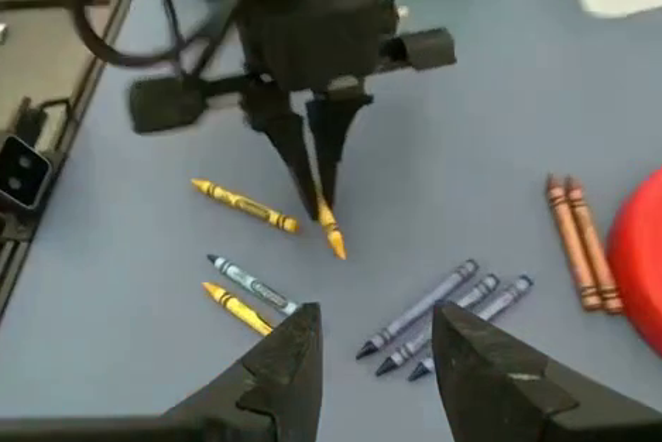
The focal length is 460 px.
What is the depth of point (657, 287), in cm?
23.9
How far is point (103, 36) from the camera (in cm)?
42.9
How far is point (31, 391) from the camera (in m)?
0.293
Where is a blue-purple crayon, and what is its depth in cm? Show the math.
Position in the image: (463, 273)
Edges: (358, 357), (475, 263)
Size in pixels = √((475 − 358)² + (357 − 263)²) = 150 px
Actual size ≈ 9.1 cm
Depth = focal length × actual size ÷ size in pixels = 460 × 9.1 ÷ 150 = 27.9 cm
